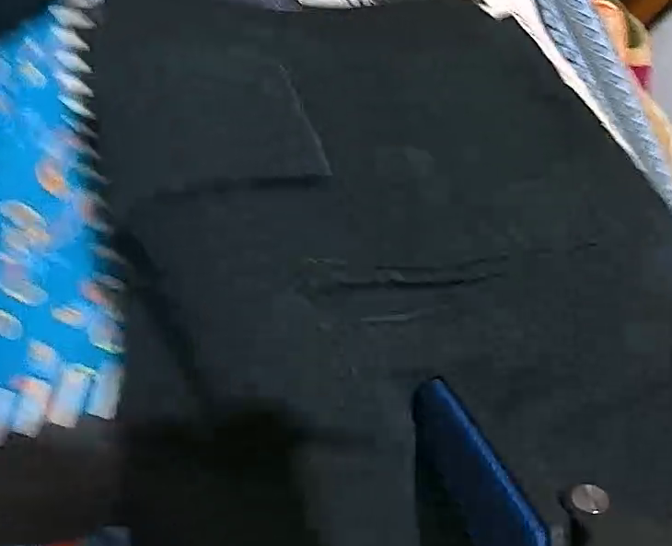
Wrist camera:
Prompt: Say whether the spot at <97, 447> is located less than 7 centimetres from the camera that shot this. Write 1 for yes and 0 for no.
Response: 0

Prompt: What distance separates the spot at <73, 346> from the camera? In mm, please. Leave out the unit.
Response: 136

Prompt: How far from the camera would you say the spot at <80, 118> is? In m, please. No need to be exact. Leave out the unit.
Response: 0.17

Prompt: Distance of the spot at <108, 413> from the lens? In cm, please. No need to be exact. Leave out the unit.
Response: 13

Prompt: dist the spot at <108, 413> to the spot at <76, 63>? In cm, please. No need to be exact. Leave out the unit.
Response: 12

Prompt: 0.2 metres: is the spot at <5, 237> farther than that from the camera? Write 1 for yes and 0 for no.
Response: 0

